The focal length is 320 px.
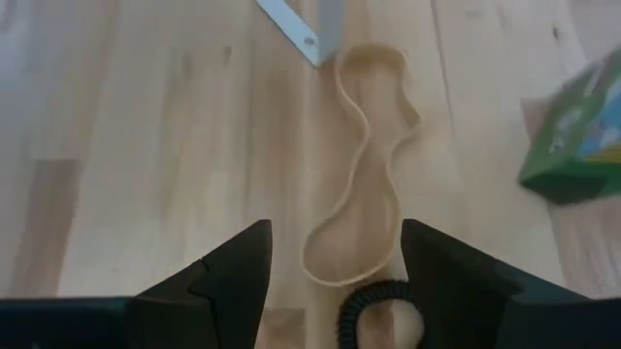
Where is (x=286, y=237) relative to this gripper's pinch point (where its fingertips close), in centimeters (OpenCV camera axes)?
(-2.4, 1.3, 6.1)

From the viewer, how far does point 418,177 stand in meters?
0.178

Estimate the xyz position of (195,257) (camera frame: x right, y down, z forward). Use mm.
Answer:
(-63, 43, 169)

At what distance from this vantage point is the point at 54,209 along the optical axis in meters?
0.180

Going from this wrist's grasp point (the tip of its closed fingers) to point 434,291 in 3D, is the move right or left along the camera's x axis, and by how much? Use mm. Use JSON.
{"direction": "right", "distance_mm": 23}

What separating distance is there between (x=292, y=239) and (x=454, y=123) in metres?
0.118

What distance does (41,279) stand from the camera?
16.8 centimetres

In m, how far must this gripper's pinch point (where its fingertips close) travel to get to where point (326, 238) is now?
0.062

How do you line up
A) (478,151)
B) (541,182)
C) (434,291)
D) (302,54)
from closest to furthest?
1. (434,291)
2. (541,182)
3. (478,151)
4. (302,54)

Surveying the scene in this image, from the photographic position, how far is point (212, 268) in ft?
0.227

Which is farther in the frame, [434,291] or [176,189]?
[176,189]

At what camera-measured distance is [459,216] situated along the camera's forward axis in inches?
6.75

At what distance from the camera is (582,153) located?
134 millimetres

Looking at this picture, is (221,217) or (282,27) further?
(282,27)

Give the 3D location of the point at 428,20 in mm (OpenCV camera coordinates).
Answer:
(79, -107, 212)

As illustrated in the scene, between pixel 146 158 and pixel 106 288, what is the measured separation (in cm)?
7.5

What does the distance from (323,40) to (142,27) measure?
128 millimetres

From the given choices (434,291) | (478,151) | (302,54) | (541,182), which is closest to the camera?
(434,291)

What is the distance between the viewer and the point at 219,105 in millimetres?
197

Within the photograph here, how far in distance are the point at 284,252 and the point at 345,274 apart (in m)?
0.034

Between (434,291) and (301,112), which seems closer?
(434,291)

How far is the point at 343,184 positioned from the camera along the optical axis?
17.9 cm

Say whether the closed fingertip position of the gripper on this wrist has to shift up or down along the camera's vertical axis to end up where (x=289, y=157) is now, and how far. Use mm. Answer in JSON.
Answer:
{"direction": "up", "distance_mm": 31}

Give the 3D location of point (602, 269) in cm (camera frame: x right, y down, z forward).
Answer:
(15.0, 4.7, 16.1)

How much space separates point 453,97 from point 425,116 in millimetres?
23

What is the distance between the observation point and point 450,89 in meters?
0.195

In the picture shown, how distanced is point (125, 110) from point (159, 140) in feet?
0.110
